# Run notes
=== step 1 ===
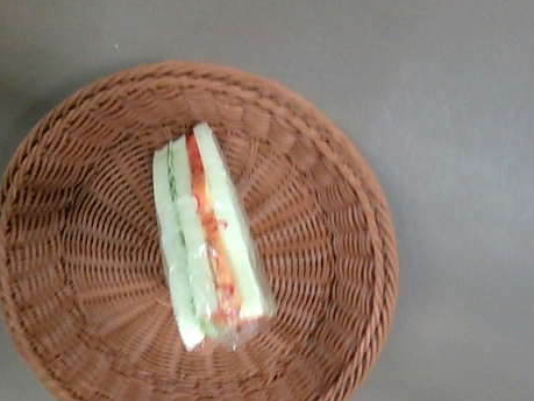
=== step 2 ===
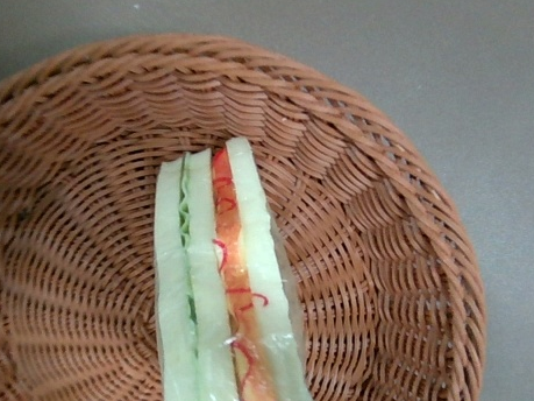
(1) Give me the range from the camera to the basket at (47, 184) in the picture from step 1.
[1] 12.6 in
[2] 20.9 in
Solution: [1] 12.6 in
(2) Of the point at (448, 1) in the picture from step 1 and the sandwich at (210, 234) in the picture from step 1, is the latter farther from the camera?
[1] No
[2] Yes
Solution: [1] No
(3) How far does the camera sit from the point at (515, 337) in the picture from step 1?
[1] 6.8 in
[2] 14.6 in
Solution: [2] 14.6 in
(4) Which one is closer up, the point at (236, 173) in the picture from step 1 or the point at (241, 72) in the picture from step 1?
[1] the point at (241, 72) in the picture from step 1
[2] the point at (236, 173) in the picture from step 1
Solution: [1] the point at (241, 72) in the picture from step 1
